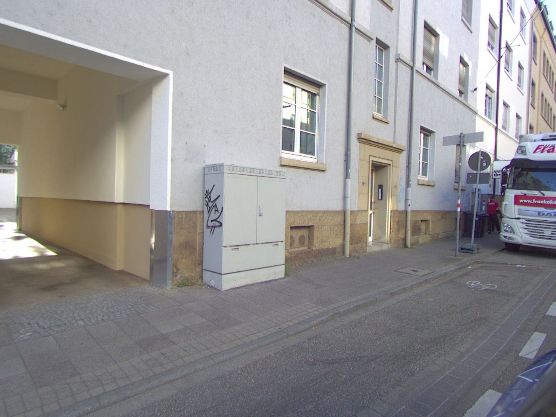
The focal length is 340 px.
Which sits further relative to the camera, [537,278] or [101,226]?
[537,278]

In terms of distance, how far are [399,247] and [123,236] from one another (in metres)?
7.72

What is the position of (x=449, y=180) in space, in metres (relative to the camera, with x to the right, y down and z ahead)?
(6.52, -1.01, 13.71)

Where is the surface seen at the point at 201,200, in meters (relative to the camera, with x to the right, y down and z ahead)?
(-1.23, -0.12, 5.44)

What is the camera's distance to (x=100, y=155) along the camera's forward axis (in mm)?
6471

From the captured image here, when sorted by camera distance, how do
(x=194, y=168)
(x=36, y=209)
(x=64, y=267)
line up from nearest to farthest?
1. (x=194, y=168)
2. (x=64, y=267)
3. (x=36, y=209)

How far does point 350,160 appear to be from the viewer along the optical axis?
8.40 metres

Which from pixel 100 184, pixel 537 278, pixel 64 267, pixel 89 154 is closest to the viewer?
pixel 64 267

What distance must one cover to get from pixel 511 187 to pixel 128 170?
446 inches

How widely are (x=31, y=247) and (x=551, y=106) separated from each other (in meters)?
41.3

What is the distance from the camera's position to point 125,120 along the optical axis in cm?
599

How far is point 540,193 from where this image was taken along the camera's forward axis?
1084 centimetres

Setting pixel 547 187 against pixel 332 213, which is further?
pixel 547 187

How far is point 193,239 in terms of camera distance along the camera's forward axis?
17.4 ft

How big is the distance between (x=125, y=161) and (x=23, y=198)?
28.6 feet

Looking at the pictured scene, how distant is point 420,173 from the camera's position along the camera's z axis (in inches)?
480

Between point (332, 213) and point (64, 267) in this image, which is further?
point (332, 213)

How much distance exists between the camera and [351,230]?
27.9 feet

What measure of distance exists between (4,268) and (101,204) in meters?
1.90

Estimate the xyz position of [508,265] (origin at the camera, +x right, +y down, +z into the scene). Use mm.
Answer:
(5524, 1315, 8741)

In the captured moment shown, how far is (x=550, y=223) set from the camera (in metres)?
10.7

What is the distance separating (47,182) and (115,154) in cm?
486

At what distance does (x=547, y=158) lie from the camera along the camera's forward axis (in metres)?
10.8
